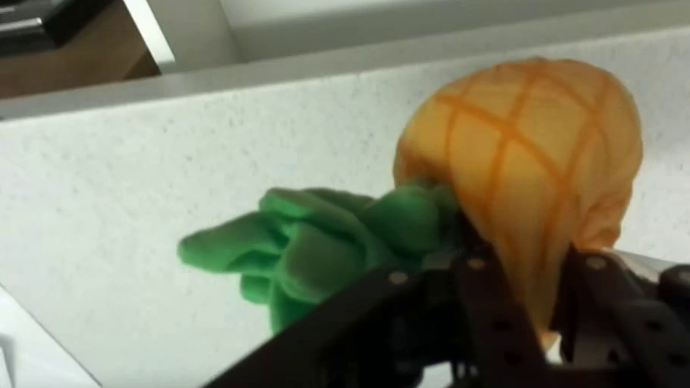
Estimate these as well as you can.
(1) Need depth of the surface at (235,200) from the camera.
Solution: 0.321 meters
(2) What depth would a depth sensor at the camera report for the pineapple plushie at (533,132)?
Solution: 0.139 meters
(3) What is the depth value of the green tuft at (332,238)?
Solution: 0.152 meters
(4) Who is nearer to the camera, the surface at (455,109) or the surface at (368,108)?
Solution: the surface at (455,109)
